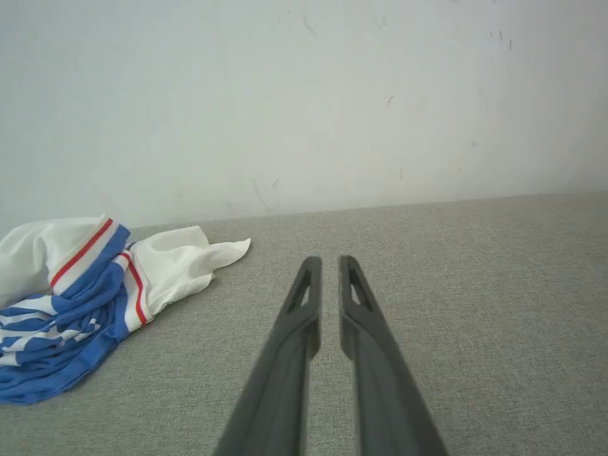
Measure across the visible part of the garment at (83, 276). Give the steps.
Real size ≈ 12.5 cm
Edges: (42, 221), (127, 336)
Size in pixels = √((127 - 42)² + (336 - 221)²) = 143 px
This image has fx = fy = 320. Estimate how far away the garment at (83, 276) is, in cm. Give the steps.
Depth = focal length × real size / size in pixels = 320 × 12.5 / 143 = 28.0 cm
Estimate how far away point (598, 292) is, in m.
0.28
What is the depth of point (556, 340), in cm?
24.2
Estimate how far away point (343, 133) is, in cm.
52.4
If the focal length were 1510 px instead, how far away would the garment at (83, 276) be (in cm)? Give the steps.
Depth = focal length × real size / size in pixels = 1510 × 12.5 / 143 = 132.0 cm
